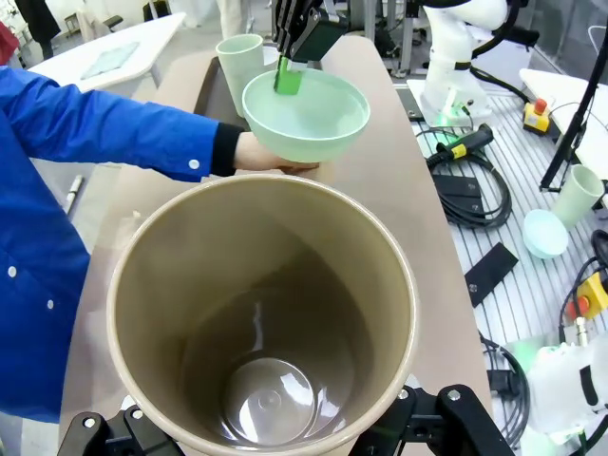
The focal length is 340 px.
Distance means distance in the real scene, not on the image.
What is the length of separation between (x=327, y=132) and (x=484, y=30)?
2.266 metres

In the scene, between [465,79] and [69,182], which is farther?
[69,182]

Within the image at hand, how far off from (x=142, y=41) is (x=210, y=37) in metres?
2.274

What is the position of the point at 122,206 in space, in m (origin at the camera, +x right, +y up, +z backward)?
(-0.325, 0.054, -0.584)

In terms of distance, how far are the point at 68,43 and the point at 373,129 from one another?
5309 millimetres

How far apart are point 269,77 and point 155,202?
1.184 feet

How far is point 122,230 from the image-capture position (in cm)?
55.3

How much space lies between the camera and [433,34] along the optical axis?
0.729 metres

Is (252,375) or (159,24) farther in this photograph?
(159,24)

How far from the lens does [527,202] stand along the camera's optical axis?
0.684 metres

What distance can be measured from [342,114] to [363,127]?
0.147ft

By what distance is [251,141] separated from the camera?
43.1 cm

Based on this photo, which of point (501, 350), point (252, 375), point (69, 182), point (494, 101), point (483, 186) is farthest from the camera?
point (69, 182)

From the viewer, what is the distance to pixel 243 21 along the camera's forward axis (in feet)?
7.560

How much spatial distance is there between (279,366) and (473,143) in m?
0.766

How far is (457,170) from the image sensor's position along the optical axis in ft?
2.466

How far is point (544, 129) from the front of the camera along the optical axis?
0.790 meters

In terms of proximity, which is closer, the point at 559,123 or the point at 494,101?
the point at 559,123

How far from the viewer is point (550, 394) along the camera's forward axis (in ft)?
1.249

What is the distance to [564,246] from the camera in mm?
552

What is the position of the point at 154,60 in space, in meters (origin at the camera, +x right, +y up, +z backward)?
(-0.490, 0.604, -1.011)

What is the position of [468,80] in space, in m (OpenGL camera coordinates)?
(0.462, 0.417, -0.778)

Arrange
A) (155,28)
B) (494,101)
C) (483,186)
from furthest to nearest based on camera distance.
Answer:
(155,28) → (494,101) → (483,186)
